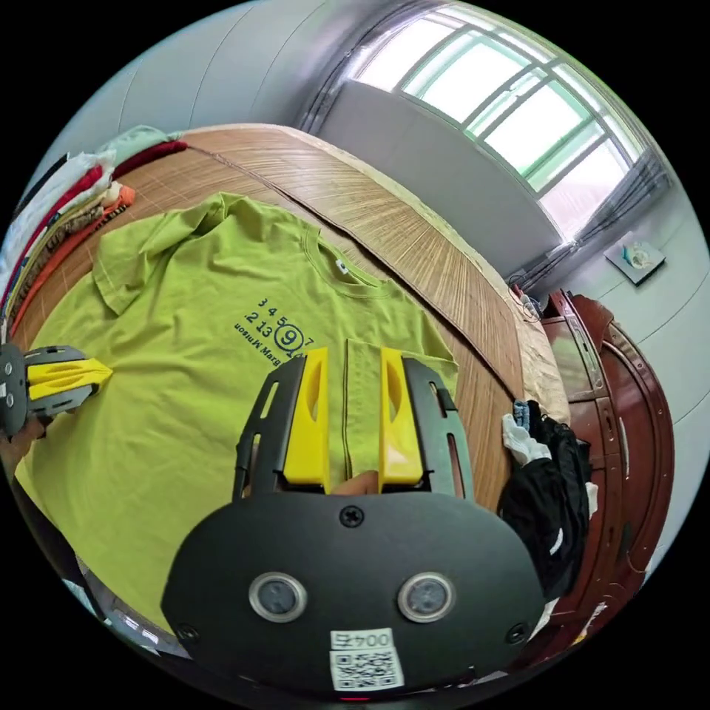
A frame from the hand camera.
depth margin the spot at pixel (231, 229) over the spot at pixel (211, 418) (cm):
10.4
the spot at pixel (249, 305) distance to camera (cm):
26.8
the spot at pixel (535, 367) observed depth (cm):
71.0
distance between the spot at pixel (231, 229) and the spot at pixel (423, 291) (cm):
44.3
